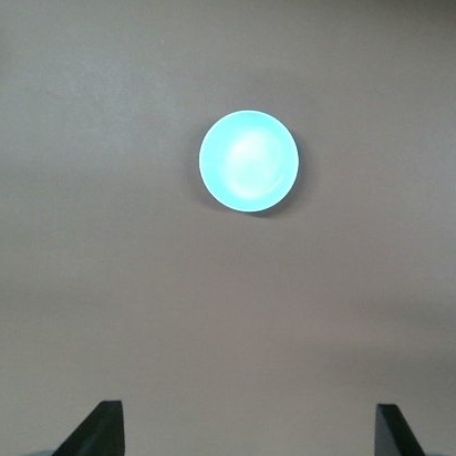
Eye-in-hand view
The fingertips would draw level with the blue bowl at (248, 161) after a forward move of 0.40 m.
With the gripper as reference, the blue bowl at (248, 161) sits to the left.
